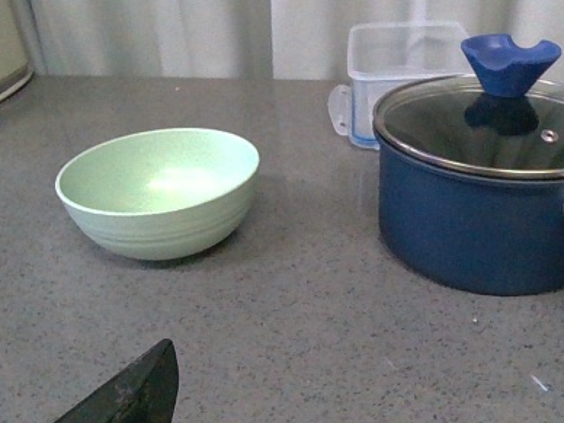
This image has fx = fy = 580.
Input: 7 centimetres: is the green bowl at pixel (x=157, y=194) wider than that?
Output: Yes
